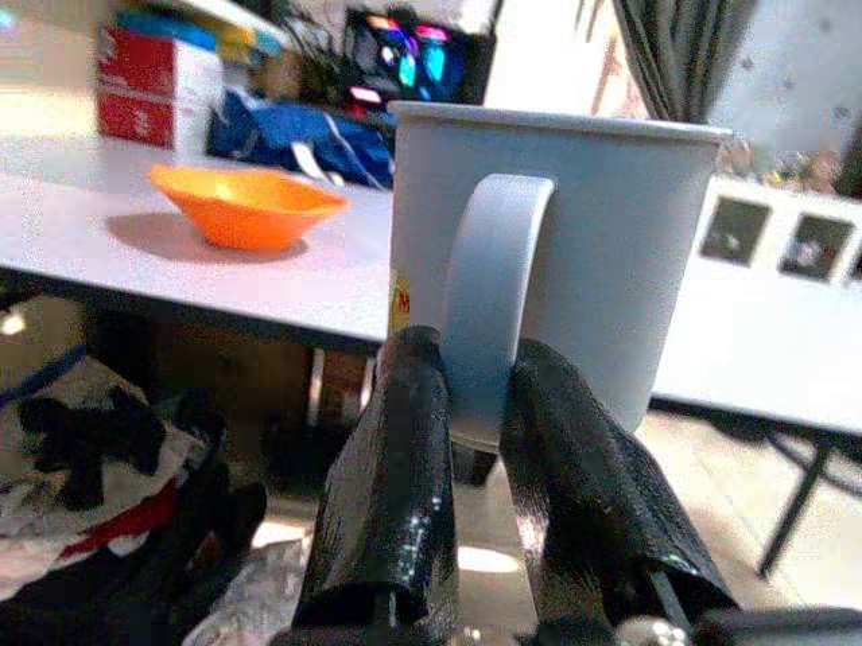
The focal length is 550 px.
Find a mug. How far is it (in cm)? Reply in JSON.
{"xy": [582, 201], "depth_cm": 10.4}
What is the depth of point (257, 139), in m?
1.134
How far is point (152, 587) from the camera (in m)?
0.807
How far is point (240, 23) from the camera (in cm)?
111.0
